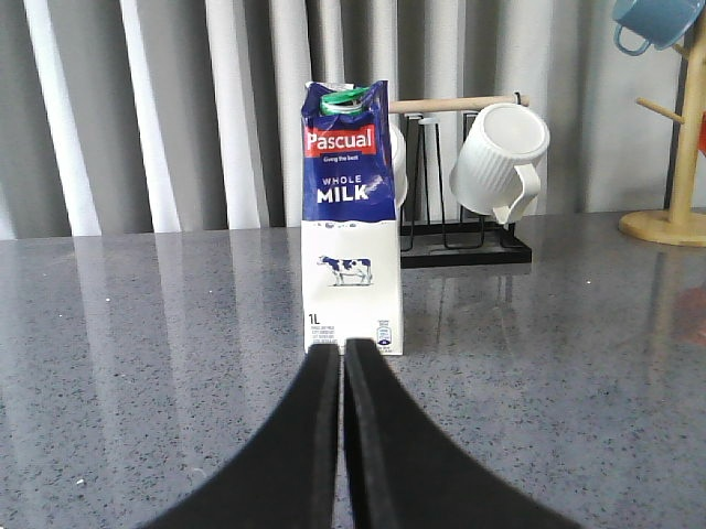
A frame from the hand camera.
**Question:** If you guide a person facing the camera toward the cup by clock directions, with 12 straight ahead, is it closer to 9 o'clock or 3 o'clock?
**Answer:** 9 o'clock.

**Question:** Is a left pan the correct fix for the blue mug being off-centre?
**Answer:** No.

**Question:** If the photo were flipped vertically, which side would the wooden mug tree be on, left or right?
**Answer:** Right.

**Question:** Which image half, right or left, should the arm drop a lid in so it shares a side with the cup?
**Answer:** Right.

